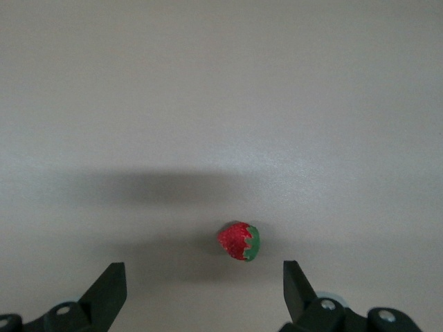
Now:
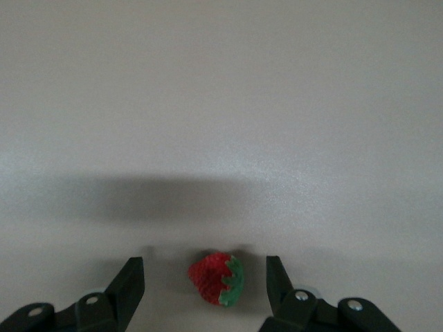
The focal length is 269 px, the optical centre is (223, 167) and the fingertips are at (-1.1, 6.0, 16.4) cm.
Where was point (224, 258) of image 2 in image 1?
[245, 225]
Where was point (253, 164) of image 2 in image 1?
[264, 154]
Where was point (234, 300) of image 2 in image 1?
[254, 254]
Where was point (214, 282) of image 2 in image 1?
[239, 243]
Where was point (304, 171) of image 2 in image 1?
[304, 158]
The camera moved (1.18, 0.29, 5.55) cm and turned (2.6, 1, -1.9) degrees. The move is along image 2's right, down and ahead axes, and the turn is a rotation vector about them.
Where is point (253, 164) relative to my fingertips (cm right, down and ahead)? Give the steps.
Match in image 1: (264, 154)
Lens distortion: small
Corrected for the turn = (264, 154) rotated by (-2.6, -1, 1.9) degrees = (259, 168)
Parallax in x = 259 - 253 = 6 px, too small to triangulate
Estimated depth ≈ 19.5 cm
Right of the camera = (x - centre x) · depth / focal length = (253 - 223) · 19.5 / 269 = 2.2 cm
Down from the camera = (y - centre y) · depth / focal length = (164 - 167) · 19.5 / 269 = -0.2 cm
Offset = (right, down, depth) - fingertips = (2.2, -0.2, 19.5) - (-1.1, 6.0, 16.4) = (3.3, -6.2, 3.1) cm
If I closed now, would that point be between the fingertips? no
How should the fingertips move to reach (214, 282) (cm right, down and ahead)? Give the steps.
Match in image 1: (239, 243)
Lens distortion: small
Corrected for the turn = (239, 243) rotated by (-2.6, -1, 1.9) degrees = (232, 257)
Parallax in y = 257 - 282 = -25 px
Pixels from centre = 257 - 167 = 90 px
Depth = (focal length · move down - pixels from centre · move ahead) / parallax = (269 · 0.29 - 90 · 5.55) / (-25) = (78.01 - 499.5) / (-25) = -421.49 / (-25) = 16.9 cm
Right of the camera = (x - centre x) · depth / focal length = (214 - 223) · 16.9 / 269 = -0.6 cm
Down from the camera = (y - centre y) · depth / focal length = (282 - 167) · 16.9 / 269 = 7.2 cm
Offset = (right, down, depth) - fingertips = (-0.6, 7.2, 16.9) - (-1.1, 6.0, 16.4) = (0.5, 1.2, 0.5) cm
If I closed now, would that point be between the fingertips? maybe
